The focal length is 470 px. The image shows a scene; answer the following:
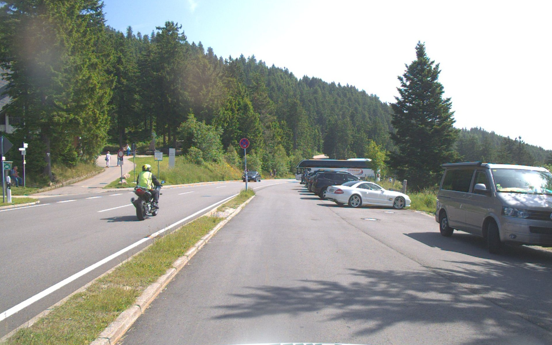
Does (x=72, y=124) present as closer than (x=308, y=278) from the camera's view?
No

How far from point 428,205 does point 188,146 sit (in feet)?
164

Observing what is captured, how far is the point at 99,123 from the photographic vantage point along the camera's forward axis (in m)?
36.6

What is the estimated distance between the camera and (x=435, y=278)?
7029 millimetres

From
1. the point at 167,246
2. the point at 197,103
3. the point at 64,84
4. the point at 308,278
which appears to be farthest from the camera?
the point at 197,103

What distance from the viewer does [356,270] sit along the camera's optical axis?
289 inches

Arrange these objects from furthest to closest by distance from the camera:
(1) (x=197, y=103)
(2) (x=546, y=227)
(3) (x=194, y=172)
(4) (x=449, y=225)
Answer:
(1) (x=197, y=103), (3) (x=194, y=172), (4) (x=449, y=225), (2) (x=546, y=227)

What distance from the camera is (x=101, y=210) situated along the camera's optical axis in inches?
679

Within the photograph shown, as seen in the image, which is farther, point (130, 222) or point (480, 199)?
point (130, 222)

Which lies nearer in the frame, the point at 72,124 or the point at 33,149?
the point at 72,124

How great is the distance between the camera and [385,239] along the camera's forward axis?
1136 cm

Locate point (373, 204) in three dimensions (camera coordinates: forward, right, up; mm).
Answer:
(23634, 4952, -1538)

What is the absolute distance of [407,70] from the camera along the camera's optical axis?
1510 inches

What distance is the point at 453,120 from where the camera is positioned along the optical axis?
35.8 meters

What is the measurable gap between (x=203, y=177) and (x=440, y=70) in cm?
3373

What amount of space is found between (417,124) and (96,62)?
93.4ft

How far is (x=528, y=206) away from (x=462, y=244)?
6.74 feet

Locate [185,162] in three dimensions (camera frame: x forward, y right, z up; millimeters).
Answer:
(63085, -12161, 1331)

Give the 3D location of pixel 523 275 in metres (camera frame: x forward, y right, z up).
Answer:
(7.65, 4.06, -1.61)

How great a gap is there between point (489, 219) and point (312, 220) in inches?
256

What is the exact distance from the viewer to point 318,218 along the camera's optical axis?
54.5 ft

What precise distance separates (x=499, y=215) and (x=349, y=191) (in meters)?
13.1

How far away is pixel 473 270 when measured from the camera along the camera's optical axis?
7.83m
